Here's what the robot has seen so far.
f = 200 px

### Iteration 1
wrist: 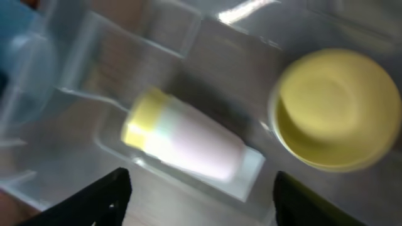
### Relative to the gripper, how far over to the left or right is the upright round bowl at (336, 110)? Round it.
It comes to 0.17 m right.


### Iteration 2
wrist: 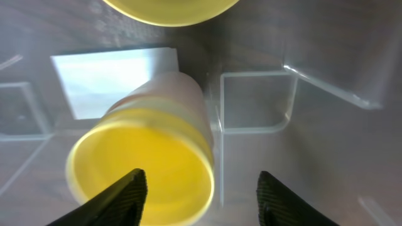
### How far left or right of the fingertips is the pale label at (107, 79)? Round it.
Around 0.10 m left.

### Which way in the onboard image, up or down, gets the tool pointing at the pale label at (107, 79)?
Camera frame says up.

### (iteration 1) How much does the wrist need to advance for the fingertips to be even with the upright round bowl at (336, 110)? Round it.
0.16 m or so.

